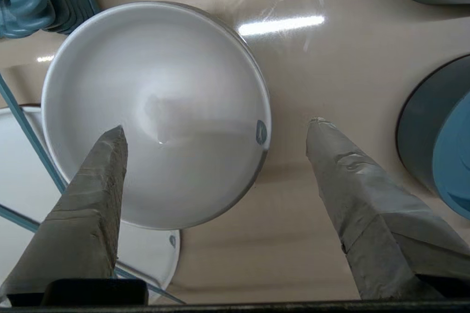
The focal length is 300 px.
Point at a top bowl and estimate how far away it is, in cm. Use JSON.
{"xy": [158, 94], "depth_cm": 18.6}
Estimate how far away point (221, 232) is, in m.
0.307
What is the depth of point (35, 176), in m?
0.283
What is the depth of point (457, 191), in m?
0.242
